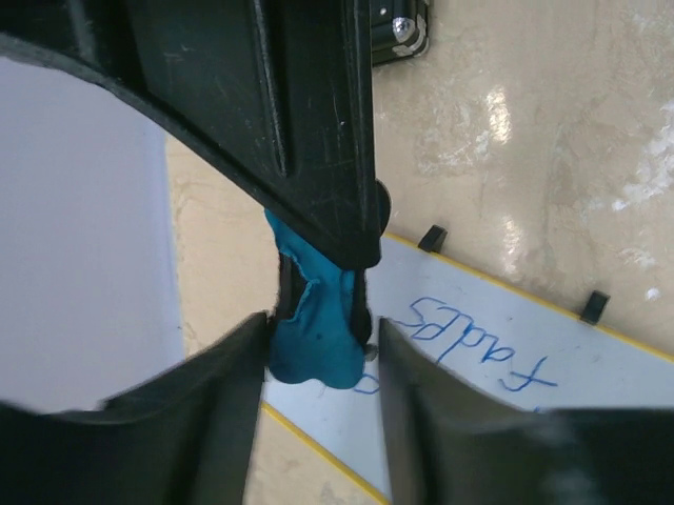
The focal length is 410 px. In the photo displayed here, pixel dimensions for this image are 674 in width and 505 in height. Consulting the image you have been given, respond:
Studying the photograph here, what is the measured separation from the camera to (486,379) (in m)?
0.311

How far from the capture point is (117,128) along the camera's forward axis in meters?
0.616

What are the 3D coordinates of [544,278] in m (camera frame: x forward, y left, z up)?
(0.370, -0.182, -0.020)

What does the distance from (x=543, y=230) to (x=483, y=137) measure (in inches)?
4.15

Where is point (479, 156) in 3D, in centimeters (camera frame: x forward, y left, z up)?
(39.6, -13.1, 9.6)

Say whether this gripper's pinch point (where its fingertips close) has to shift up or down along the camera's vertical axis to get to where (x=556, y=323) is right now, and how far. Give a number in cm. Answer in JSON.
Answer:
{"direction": "down", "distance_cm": 3.2}

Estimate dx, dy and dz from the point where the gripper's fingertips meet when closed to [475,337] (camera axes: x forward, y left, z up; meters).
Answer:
(0.188, -0.116, -0.043)

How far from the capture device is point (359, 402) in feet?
1.012

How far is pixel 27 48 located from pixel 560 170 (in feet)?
1.242

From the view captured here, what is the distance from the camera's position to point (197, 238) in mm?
610

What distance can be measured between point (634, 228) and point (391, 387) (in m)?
0.343

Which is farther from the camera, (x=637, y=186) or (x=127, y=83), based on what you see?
(x=637, y=186)

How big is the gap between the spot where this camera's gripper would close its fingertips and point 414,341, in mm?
208

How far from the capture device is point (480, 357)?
0.324 metres

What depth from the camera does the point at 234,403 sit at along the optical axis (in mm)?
89

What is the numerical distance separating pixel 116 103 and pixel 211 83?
25.09 inches

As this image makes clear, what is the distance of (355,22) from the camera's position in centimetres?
8.9

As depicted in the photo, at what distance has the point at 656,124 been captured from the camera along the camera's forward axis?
32.4 centimetres

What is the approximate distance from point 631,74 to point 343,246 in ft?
1.155

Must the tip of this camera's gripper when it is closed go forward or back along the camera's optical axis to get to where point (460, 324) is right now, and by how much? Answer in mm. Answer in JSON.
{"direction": "forward", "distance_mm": 198}

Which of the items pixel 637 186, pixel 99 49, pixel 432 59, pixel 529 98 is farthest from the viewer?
pixel 432 59

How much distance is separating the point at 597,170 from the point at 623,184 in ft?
0.075

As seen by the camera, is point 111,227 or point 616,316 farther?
point 111,227

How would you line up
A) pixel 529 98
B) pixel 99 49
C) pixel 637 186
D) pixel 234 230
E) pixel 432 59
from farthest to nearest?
pixel 234 230 > pixel 432 59 > pixel 529 98 > pixel 637 186 > pixel 99 49

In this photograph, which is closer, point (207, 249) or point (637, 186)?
point (637, 186)

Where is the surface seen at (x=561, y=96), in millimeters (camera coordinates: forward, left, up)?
(358, -192, 141)

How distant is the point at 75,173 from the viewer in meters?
0.559
